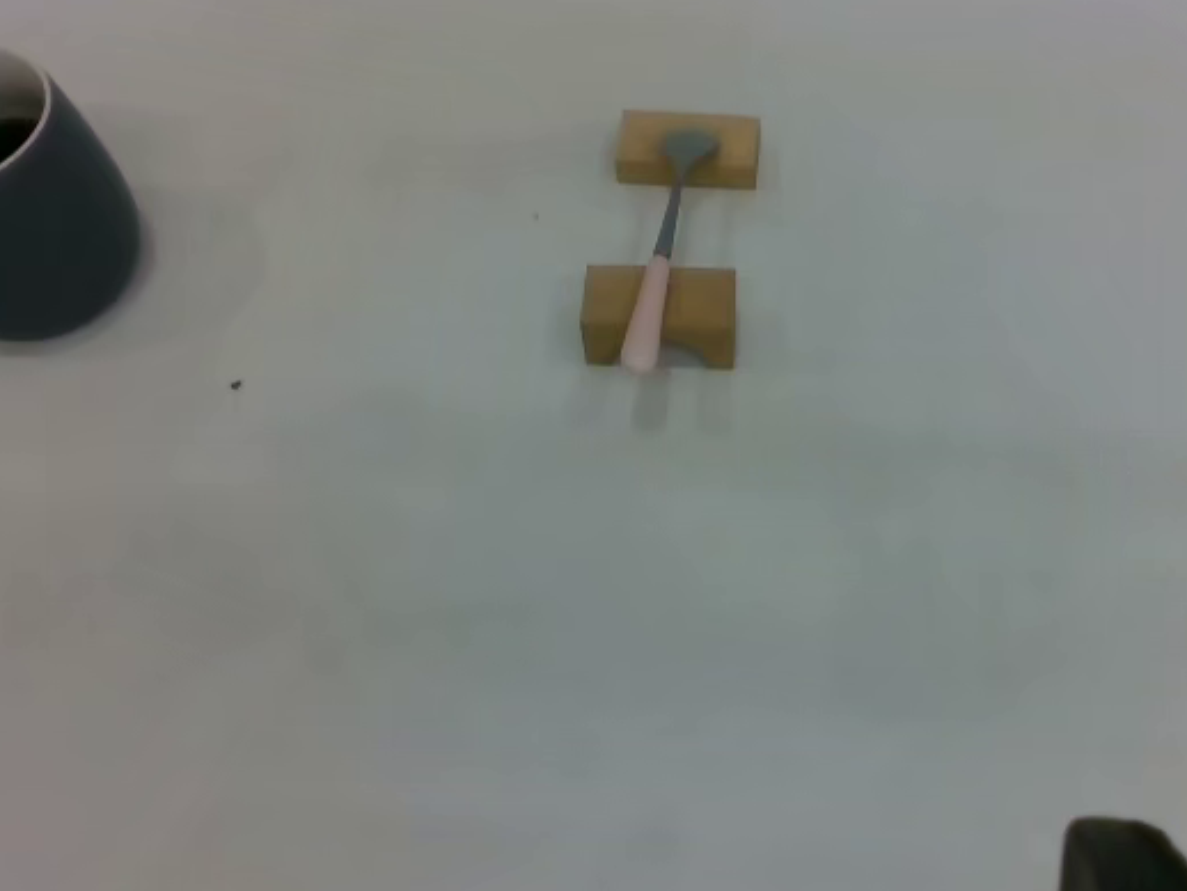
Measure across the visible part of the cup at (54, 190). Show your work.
Real size ≈ 9.9 cm
Edges: (54, 83), (54, 335)
Size in pixels = 335 − 83 = 252 px
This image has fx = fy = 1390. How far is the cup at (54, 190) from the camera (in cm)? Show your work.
Distance = focal length × real size / size in pixels = 1390 × 9.9 / 252 = 54.6 cm
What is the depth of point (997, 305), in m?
0.583
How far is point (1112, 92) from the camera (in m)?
0.638
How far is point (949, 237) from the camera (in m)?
0.598
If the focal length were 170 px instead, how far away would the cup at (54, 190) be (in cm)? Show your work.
Distance = focal length × real size / size in pixels = 170 × 9.9 / 252 = 6.7 cm
